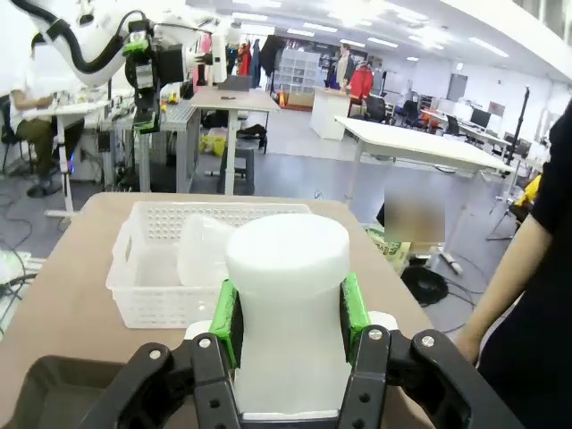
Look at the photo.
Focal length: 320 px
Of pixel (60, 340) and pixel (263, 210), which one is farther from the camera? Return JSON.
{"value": "pixel (263, 210)"}
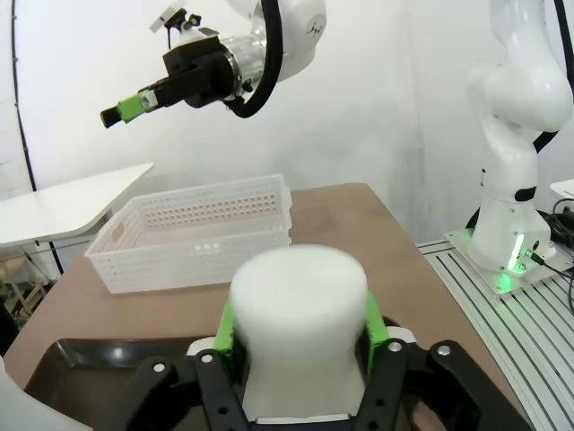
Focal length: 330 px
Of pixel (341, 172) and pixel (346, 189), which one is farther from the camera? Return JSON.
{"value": "pixel (341, 172)"}
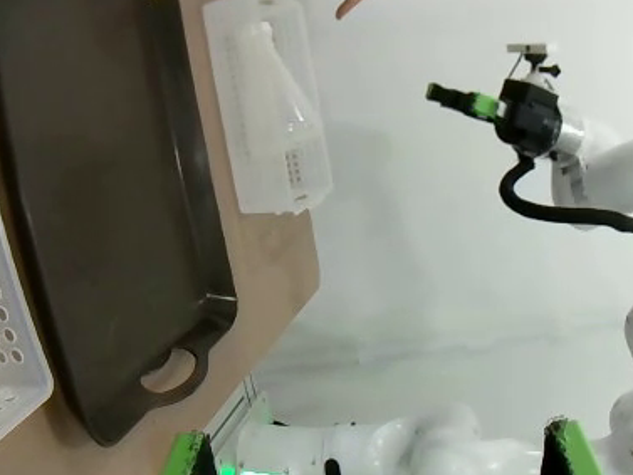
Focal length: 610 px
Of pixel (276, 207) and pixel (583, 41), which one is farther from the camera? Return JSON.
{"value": "pixel (583, 41)"}
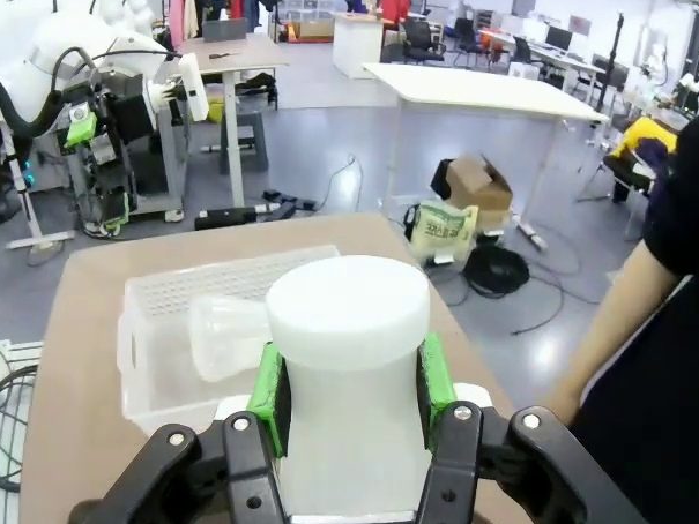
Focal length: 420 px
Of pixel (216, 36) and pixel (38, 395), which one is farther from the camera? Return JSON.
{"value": "pixel (216, 36)"}
